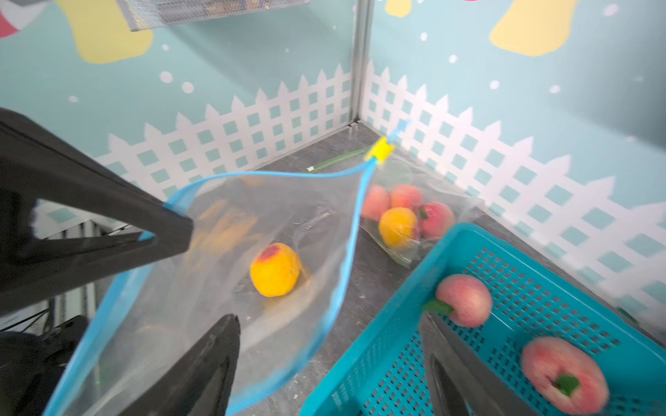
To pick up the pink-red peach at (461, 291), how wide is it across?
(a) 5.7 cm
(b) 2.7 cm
(a) 5.7 cm
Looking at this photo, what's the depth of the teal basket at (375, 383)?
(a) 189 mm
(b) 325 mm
(b) 325 mm
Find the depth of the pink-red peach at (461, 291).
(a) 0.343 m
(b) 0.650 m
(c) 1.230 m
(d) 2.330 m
(a) 0.343 m
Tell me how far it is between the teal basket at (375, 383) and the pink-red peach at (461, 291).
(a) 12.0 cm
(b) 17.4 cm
(b) 17.4 cm
